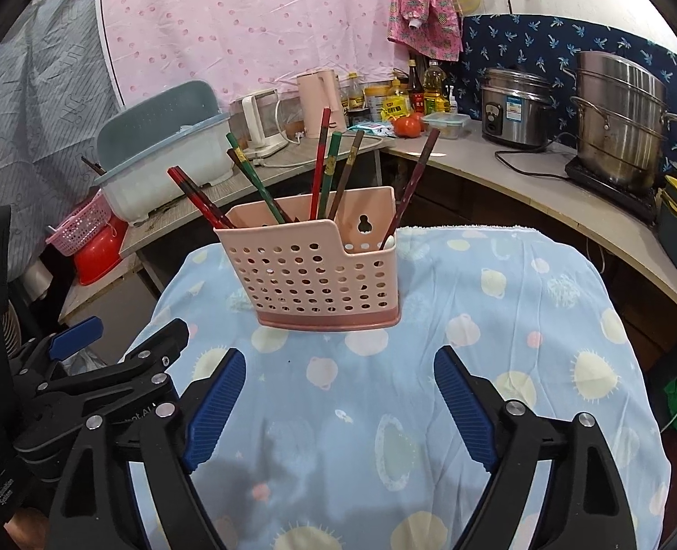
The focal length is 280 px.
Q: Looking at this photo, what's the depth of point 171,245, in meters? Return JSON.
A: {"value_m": 0.640}
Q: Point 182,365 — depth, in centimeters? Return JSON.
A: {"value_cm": 32.1}
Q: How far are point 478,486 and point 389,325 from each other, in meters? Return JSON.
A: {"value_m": 0.207}
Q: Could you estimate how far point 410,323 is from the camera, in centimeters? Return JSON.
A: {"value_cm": 31.8}
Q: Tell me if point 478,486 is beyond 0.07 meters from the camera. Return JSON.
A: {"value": true}
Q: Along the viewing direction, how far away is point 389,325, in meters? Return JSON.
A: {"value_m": 0.320}
